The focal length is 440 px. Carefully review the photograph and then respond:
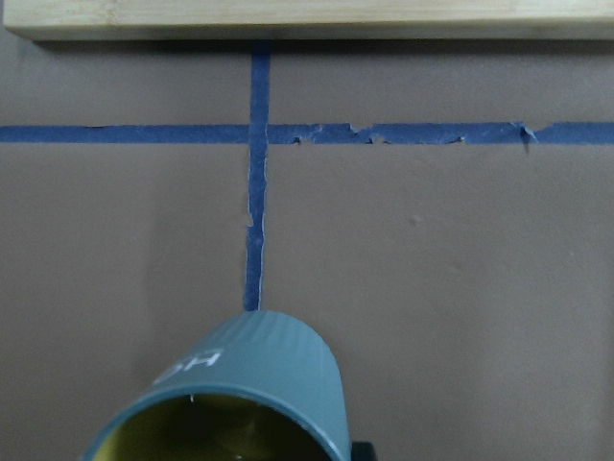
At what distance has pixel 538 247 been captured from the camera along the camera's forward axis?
20.1cm

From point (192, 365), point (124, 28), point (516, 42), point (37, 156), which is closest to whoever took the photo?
point (192, 365)

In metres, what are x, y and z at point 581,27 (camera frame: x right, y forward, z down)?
(0.115, 0.185, -0.085)

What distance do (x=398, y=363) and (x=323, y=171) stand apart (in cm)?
10.1

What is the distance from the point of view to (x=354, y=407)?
8.65 inches

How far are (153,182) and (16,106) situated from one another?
9.9 cm

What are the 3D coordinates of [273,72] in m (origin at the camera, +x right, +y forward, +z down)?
(-0.017, 0.225, -0.079)

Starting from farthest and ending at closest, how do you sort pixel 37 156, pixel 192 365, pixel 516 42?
1. pixel 37 156
2. pixel 516 42
3. pixel 192 365

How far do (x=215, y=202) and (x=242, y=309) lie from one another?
5.8 cm

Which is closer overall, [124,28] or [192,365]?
[192,365]

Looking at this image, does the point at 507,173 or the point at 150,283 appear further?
the point at 150,283

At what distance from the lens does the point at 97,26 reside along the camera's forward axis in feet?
0.746

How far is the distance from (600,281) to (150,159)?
22.7 centimetres

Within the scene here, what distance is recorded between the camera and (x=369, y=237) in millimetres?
216

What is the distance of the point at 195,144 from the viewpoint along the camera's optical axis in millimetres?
234

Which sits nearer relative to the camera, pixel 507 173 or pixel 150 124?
pixel 507 173

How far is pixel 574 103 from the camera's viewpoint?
0.646 ft

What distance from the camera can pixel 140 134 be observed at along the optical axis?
24.0 cm

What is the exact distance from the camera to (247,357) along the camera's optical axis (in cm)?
14.9

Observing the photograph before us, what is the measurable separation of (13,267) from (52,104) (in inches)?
3.83

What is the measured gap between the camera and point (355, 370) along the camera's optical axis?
0.219 meters

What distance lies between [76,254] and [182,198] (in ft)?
0.238

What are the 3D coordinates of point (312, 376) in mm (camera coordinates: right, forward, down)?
(1, 154, 51)
